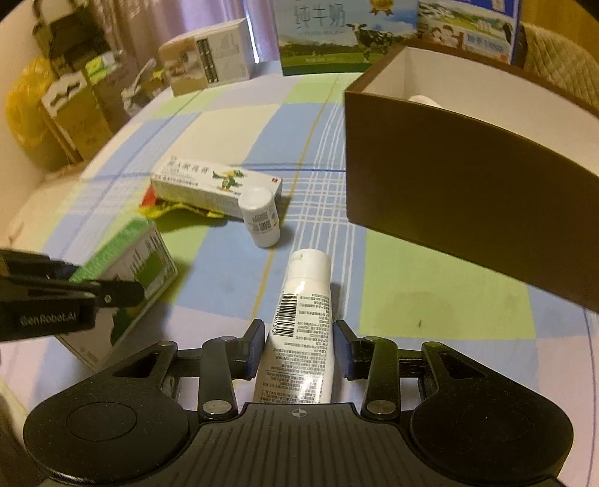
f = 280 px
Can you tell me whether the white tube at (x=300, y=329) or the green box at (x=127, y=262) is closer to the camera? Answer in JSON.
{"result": "white tube"}
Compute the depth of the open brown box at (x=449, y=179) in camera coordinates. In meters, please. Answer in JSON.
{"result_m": 0.157}
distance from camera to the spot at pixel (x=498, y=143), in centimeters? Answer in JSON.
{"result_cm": 11.8}
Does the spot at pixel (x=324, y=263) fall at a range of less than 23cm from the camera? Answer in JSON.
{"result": true}
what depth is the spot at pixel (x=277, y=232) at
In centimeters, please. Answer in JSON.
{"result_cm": 23.1}
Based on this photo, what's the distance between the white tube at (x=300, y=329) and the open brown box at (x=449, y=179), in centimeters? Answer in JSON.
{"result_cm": 13.1}
